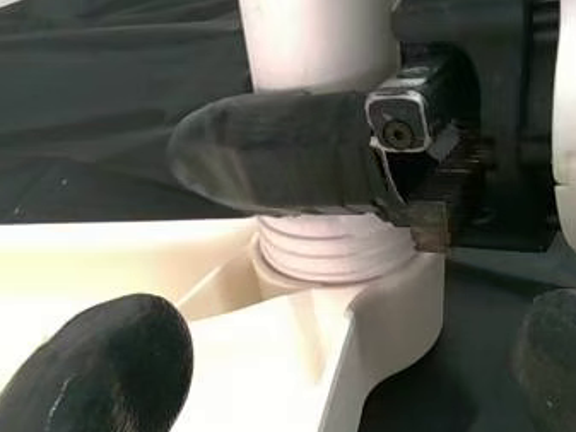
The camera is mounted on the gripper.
**Question:** Which of the surface at (423, 33) and the surface at (2, 398) is at the greater distance from the camera? Answer in a sentence.
**Answer:** The surface at (423, 33) is more distant.

**Question:** the depth at the surface at (301, 135)? Answer in a sentence.
**Answer:** I'd estimate 5.8 inches.

**Question:** What's the camera depth reading for the surface at (299, 385)? Answer in a sentence.
**Answer:** The depth is 6.9 inches.

**Question:** Between the surface at (129, 333) and the surface at (299, 385), how far is it? Tell me briefly.
**Answer:** Estimated: 3.9 inches.

**Question:** The surface at (12, 5) vs the surface at (361, 429), which is nearer the lens? Answer in a sentence.
**Answer:** The surface at (361, 429) is closest.

